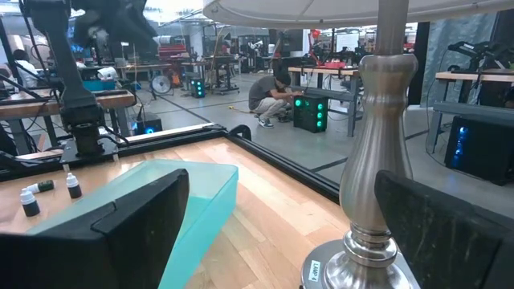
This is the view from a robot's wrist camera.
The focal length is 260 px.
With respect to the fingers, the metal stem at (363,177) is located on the right.
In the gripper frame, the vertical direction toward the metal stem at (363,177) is down.
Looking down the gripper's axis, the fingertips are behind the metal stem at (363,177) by 92 mm.
